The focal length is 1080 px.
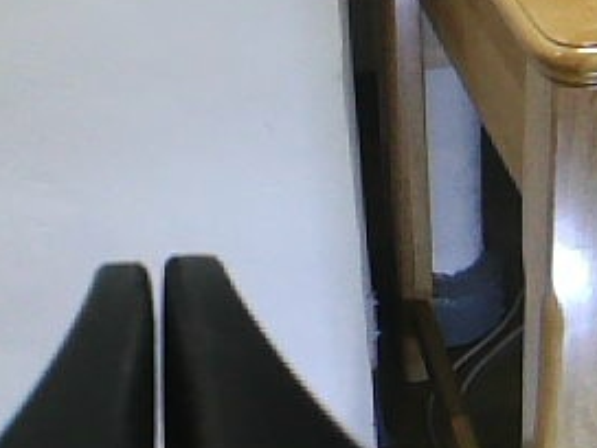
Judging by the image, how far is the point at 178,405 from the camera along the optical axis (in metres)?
0.098

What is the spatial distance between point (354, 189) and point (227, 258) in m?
0.129

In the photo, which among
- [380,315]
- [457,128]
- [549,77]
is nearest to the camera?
[549,77]

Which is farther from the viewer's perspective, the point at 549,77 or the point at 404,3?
the point at 404,3

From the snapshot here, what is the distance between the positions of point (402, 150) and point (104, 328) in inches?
42.26

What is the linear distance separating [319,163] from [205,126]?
0.340 feet

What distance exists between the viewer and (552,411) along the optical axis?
0.737 m

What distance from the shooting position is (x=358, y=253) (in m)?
0.991

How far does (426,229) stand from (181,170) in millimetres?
423

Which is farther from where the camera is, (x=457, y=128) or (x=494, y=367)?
(x=494, y=367)

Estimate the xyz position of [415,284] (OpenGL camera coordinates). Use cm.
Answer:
(13.1, -6.6, -129.5)

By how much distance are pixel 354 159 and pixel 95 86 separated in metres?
0.227

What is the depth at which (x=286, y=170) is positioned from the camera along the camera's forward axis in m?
0.924

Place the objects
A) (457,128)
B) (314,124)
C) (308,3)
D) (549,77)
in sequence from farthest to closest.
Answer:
(457,128), (314,124), (308,3), (549,77)

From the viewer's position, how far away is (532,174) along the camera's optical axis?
2.091 ft

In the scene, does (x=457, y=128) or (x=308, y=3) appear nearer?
(x=308, y=3)

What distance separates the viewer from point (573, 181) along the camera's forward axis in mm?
615

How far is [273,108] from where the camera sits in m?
0.884

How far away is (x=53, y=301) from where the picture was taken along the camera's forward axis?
981 mm

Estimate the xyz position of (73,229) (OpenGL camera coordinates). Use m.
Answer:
(-0.193, -0.007, -0.933)

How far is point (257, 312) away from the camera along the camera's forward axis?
1.019 m

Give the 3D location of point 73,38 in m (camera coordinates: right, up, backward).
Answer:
(-0.172, 0.141, -0.819)
